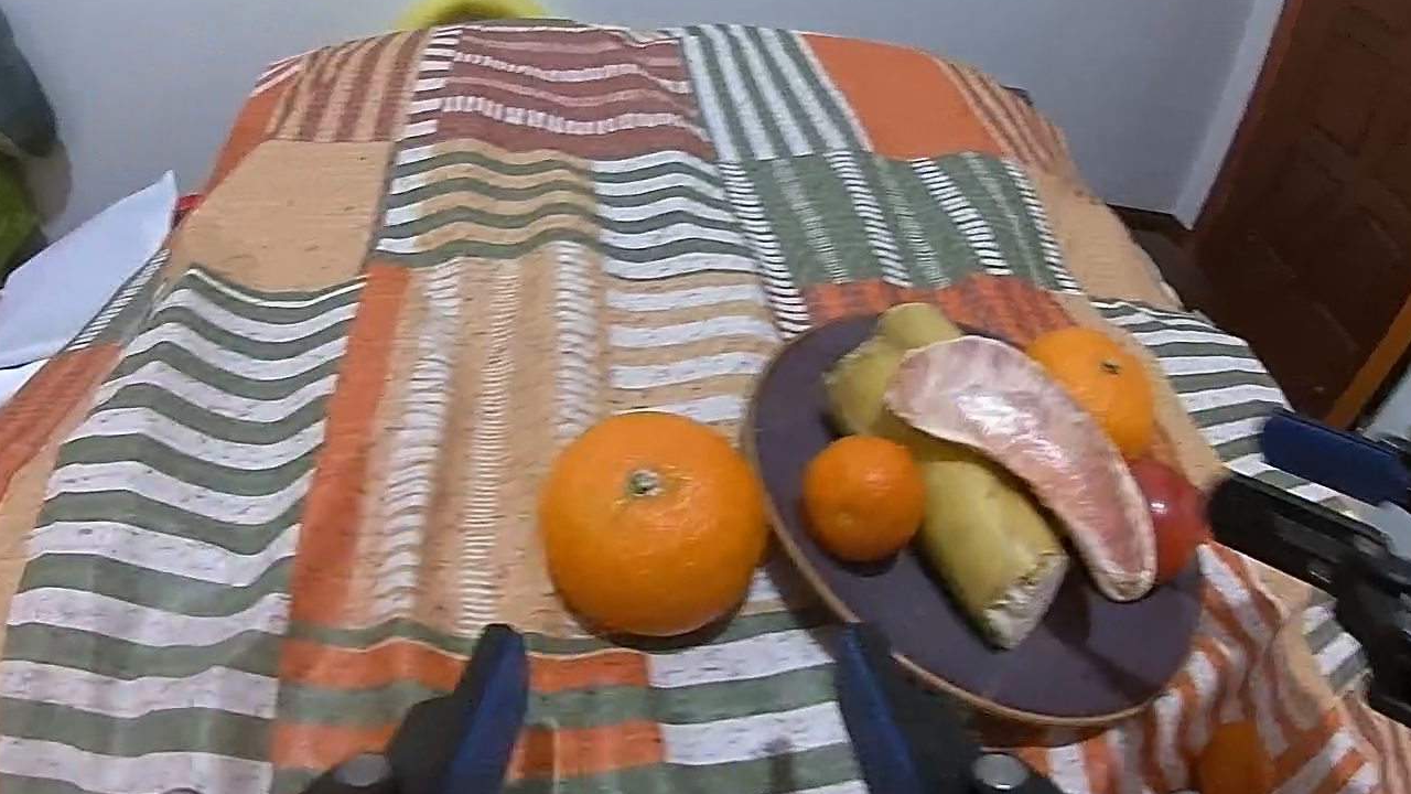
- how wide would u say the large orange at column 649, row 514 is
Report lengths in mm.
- About 59 millimetres
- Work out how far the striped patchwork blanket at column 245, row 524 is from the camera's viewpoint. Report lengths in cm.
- About 18.8 centimetres
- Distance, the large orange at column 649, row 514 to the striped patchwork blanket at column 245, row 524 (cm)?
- About 13.7 centimetres
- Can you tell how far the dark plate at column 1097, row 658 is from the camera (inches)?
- About 7.5 inches
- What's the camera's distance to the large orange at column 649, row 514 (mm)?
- About 168 millimetres
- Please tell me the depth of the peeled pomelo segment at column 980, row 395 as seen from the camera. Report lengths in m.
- About 0.193 metres
